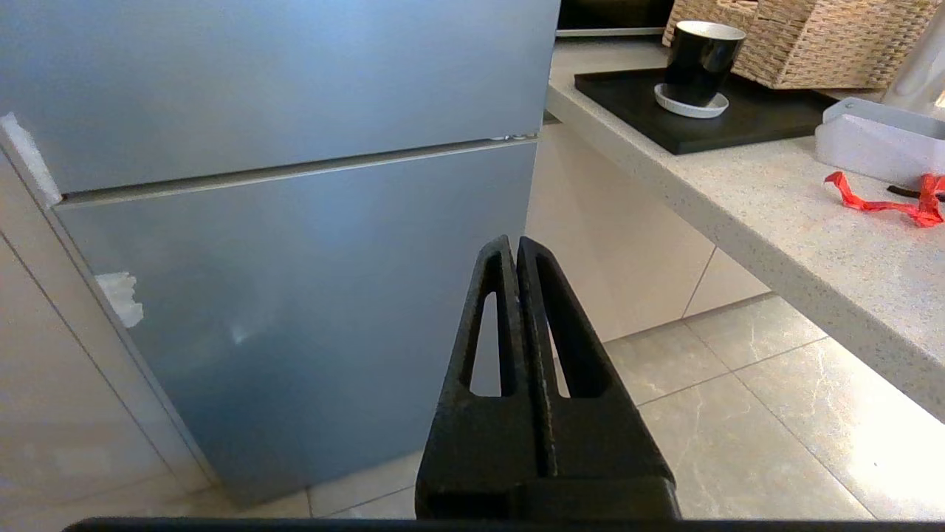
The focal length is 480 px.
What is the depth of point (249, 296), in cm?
62.8
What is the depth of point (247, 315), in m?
0.65
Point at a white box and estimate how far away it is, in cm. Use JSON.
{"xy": [871, 140], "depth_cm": 52.3}
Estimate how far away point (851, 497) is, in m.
1.09
